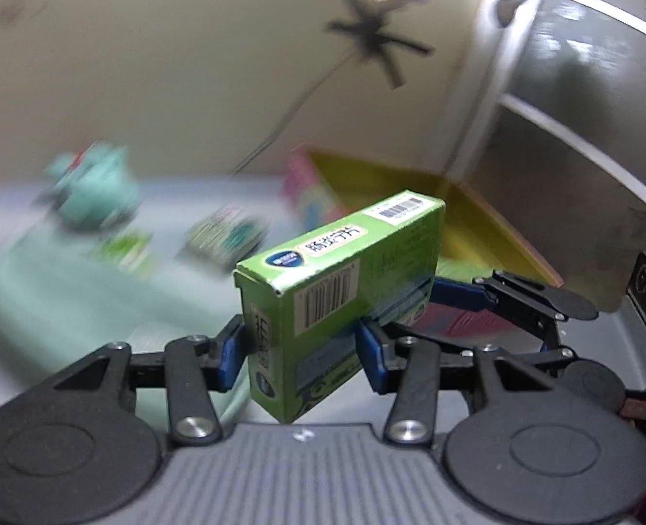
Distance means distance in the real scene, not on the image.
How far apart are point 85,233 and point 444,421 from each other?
377 millimetres

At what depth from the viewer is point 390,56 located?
52.6 cm

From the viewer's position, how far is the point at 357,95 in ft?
1.79

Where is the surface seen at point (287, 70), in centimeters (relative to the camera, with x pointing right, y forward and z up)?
(-4.7, 45.3, 26.3)

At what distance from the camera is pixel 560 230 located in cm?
57.6

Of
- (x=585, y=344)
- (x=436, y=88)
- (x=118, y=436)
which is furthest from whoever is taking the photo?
(x=436, y=88)

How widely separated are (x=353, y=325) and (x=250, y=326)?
0.04 meters

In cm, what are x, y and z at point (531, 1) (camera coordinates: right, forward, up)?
(43.1, 49.9, 51.1)

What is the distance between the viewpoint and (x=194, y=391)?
7.6cm

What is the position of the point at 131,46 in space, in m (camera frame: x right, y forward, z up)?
(-0.215, 0.318, 0.243)

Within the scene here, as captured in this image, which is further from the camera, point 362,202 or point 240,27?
point 362,202

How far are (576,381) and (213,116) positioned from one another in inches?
18.59

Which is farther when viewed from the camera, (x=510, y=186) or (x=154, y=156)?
(x=510, y=186)

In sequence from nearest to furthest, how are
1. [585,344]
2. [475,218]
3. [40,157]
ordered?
[585,344] < [40,157] < [475,218]

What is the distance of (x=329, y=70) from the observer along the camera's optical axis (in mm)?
489

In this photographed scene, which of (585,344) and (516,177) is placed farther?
(516,177)

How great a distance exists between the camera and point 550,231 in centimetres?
59.5

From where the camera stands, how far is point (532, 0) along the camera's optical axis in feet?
1.63

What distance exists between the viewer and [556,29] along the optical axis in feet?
1.60

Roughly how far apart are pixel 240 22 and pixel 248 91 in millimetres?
97

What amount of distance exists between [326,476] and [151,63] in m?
0.44

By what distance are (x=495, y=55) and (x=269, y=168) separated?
1.683 ft

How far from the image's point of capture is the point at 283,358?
0.392 feet
